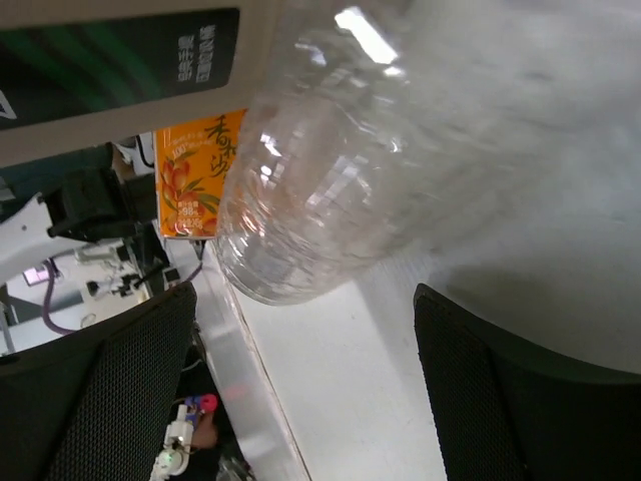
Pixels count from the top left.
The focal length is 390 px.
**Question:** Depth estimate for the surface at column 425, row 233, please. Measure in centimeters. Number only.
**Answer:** 14.4

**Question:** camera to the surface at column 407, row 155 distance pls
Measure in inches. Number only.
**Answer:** 5.0

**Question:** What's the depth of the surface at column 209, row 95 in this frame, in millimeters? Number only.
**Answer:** 115

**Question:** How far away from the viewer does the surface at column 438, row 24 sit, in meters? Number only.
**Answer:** 0.109

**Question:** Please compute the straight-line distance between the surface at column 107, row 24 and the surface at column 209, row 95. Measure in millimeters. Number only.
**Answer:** 39

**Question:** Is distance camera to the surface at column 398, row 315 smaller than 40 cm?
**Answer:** yes

